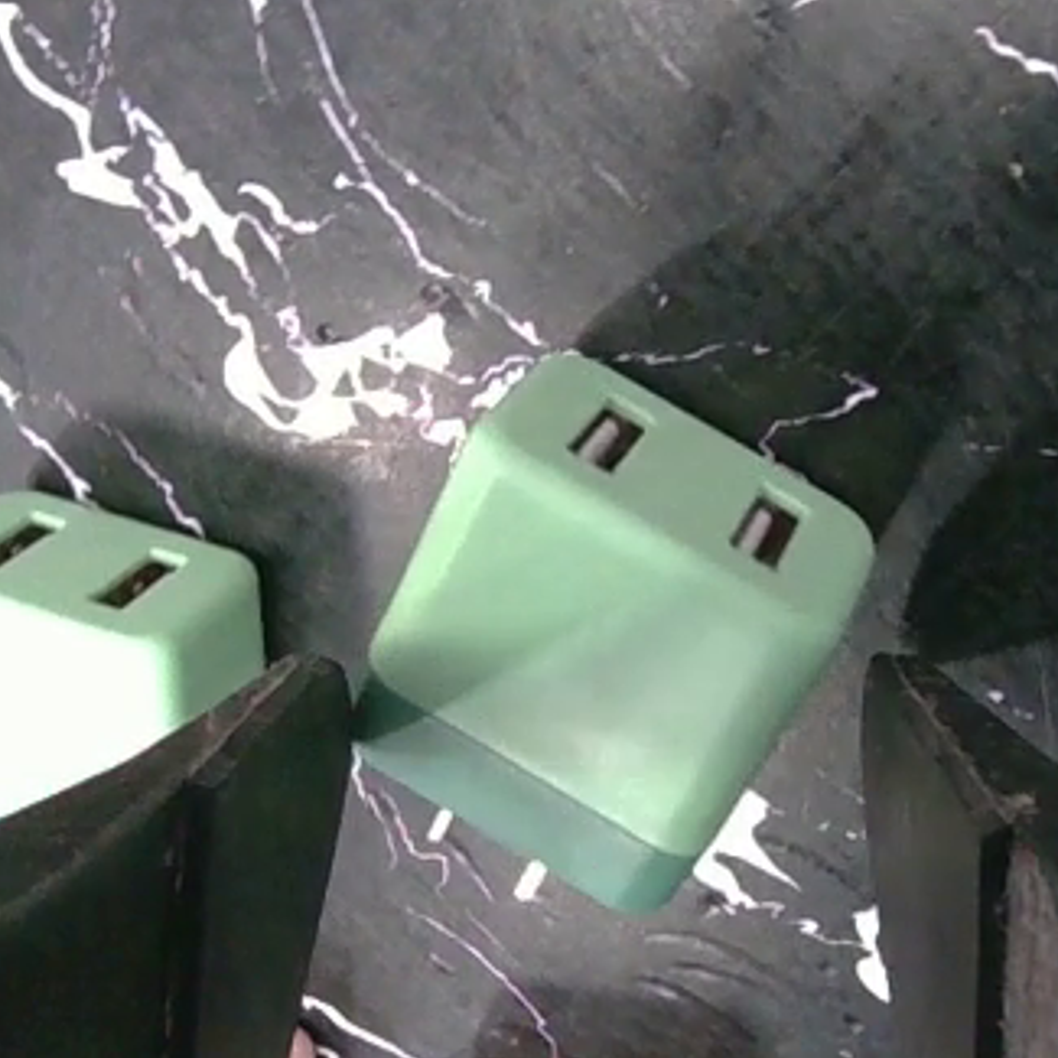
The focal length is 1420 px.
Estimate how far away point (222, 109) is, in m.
0.151
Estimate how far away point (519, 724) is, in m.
0.141
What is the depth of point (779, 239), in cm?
13.8
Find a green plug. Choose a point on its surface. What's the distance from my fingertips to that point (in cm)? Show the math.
Where the fingertips would meet: pixel (598, 686), depth: about 14.9 cm
Green plug: pixel (616, 616), depth: about 13.2 cm
Forward = object depth - fingertip depth = 13.2 - 14.9 = -1.7 cm
Right of the fingertips: about 0.3 cm
Down from the fingertips: about -0.8 cm
Straight-line distance = sqrt(forward^2 + right^2 + down^2) = sqrt((-1.7)^2 + 0.3^2 + (-0.8)^2) = 1.9 cm
